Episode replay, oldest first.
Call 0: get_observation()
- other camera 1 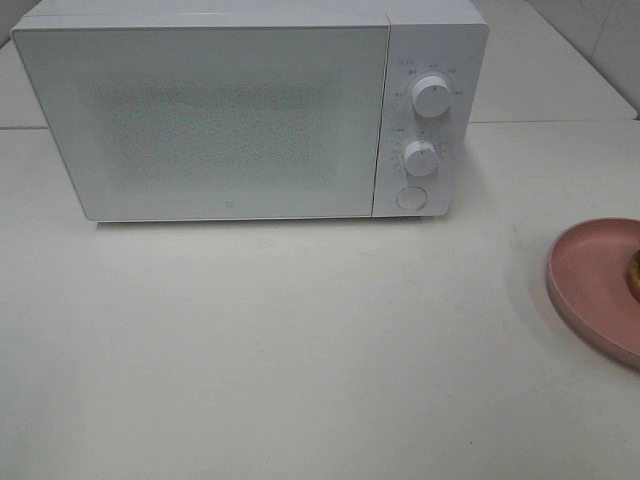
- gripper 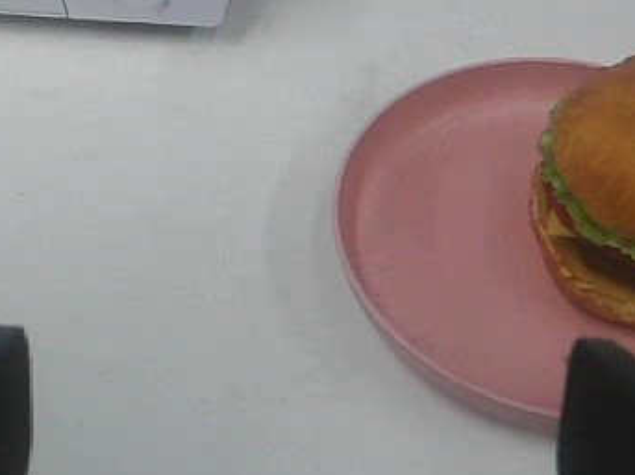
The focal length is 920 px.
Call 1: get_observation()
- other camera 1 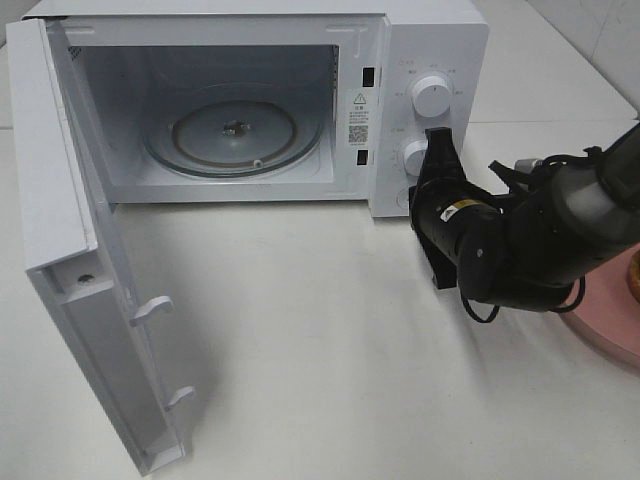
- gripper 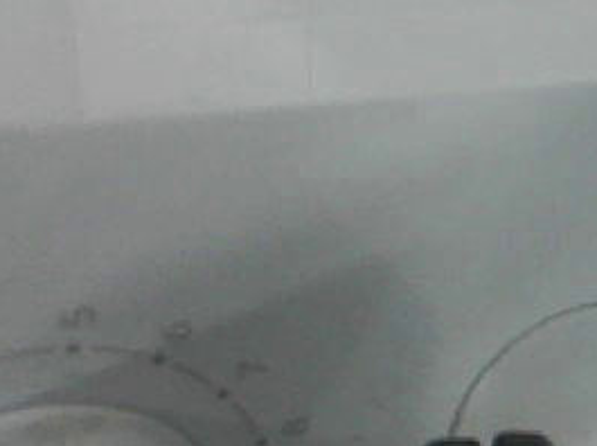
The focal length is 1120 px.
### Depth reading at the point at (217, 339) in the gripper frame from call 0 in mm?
406 millimetres

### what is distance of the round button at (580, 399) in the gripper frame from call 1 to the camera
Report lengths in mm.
132 millimetres

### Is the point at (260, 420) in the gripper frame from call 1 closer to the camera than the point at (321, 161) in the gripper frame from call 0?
Yes

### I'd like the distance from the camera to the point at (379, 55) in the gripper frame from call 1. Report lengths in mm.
126 millimetres

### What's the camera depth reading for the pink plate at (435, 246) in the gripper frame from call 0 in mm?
432 millimetres

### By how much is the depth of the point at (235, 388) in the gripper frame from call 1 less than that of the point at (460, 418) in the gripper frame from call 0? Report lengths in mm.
263 millimetres

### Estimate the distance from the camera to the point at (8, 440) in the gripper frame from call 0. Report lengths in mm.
110 millimetres

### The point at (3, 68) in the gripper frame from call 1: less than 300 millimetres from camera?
Yes

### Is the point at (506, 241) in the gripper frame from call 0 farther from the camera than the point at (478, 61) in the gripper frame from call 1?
Yes

